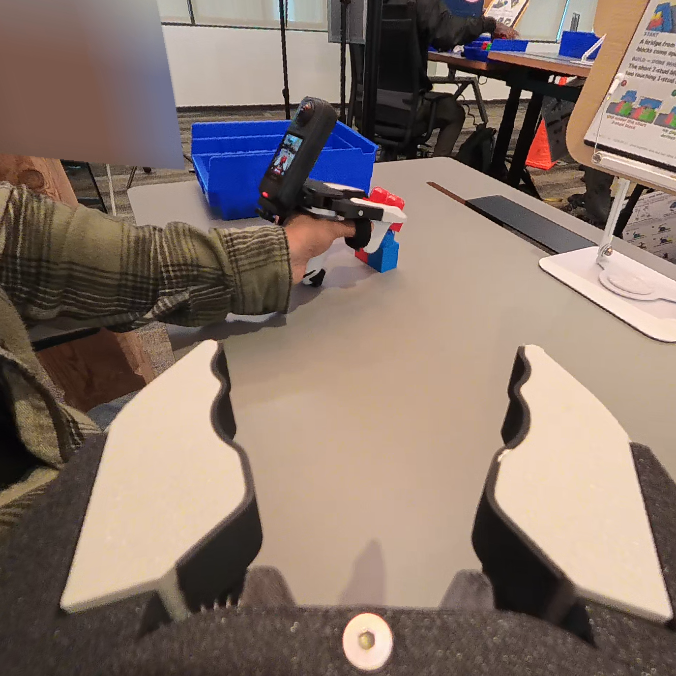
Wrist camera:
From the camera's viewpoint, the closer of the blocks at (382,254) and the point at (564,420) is the point at (564,420).
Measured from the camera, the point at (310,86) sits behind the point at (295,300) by 4555 millimeters.
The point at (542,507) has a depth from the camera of 66 millimeters.
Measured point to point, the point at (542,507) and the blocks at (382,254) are 515 millimeters apart.
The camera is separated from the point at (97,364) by 996 millimeters.
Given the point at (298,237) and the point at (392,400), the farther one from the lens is the point at (298,237).
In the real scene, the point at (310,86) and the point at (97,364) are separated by 5117 millimeters, point to point.
